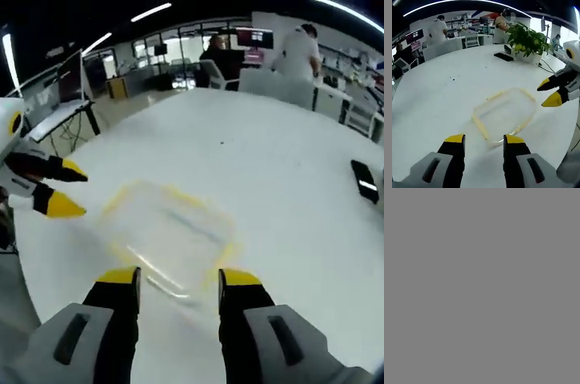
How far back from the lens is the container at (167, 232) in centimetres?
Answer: 26.8 centimetres.
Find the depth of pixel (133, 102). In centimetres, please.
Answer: 359.7 centimetres.
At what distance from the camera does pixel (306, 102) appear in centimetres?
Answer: 66.4 centimetres.
